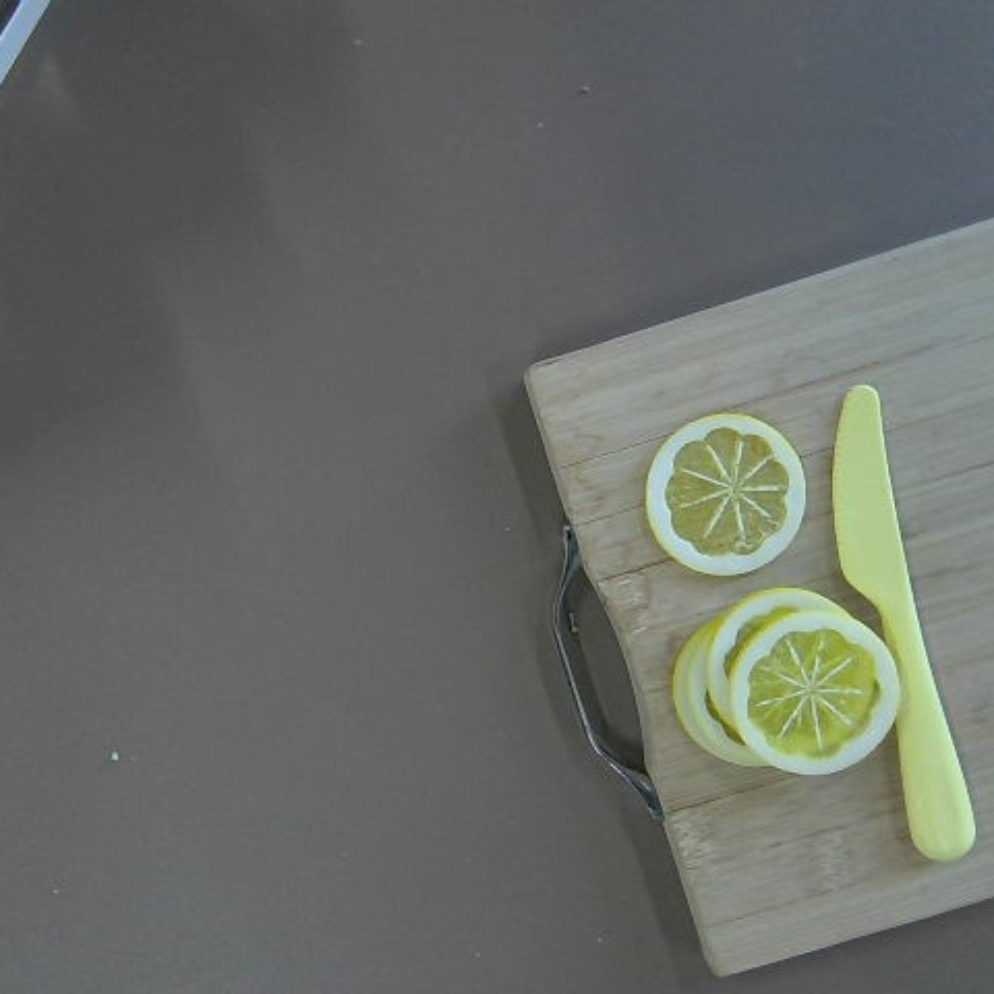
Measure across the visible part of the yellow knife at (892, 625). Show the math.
Actual size ≈ 16.6 cm
Opposite edges: (843, 408), (946, 861)
Size in pixels = √((946 - 843)² + (861 - 408)²) = 465 px
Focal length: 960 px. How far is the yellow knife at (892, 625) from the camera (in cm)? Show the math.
Depth = focal length · actual size / size in pixels = 960 · 16.6 / 465 = 34.3 cm
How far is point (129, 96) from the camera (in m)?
0.383
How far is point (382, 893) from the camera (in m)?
0.371
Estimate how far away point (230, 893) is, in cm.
37.4
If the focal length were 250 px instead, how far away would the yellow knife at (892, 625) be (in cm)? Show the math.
Depth = focal length · actual size / size in pixels = 250 · 16.6 / 465 = 8.9 cm
